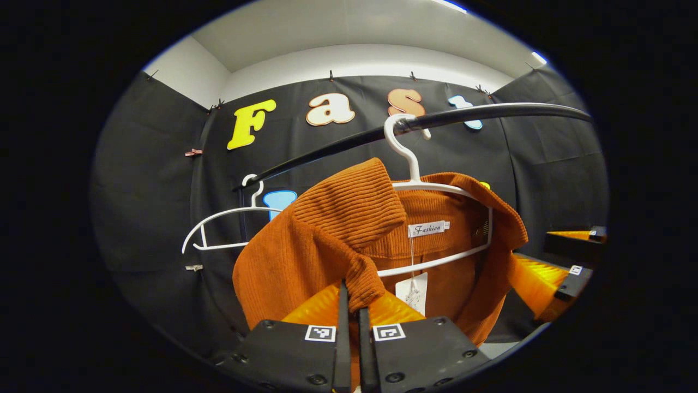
The camera is separated from point x=394, y=165 by 0.759 m.
The real-world distance between point x=394, y=165 and point x=260, y=143 is approximately 0.690 m.
Point x=268, y=182 appears at a camera distance of 0.768 m.
Taking depth into account, point x=298, y=285 and point x=260, y=219 are 0.728 m apart.
